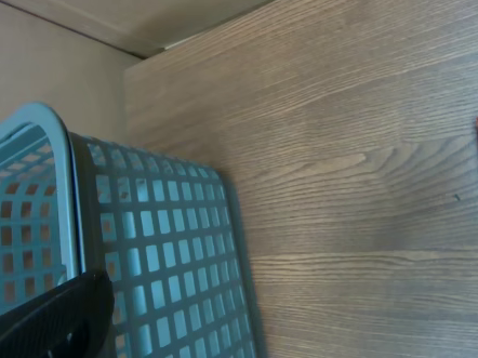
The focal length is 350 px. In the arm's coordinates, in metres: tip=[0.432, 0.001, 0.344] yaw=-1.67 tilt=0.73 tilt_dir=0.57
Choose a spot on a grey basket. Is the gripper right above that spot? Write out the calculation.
Grey basket: pixel (69, 202)
Spot straight below the gripper: (438, 220)
Gap right in the picture ≈ -0.249 m
Gap up in the picture ≈ 0.017 m
Picture right, in the arm's axes = (cos(yaw), sin(yaw)) = (cos(-1.67), sin(-1.67)) = (-0.099, -0.995)
Picture up, in the arm's axes = (-sin(yaw), cos(yaw)) = (0.995, -0.099)
Move = gap right * picture right + gap up * picture up = -0.249 * (-0.099, -0.995) + 0.017 * (0.995, -0.099) = (0.042, 0.246) m
Goal = tip + move = (0.432, 0.001) + (0.042, 0.246) = (0.474, 0.247) m
Length of the move = sqrt(0.042^2 + 0.246^2) = 0.250 m
Lined up (within 0.02 m)? 0.250 >= 0.02, so no
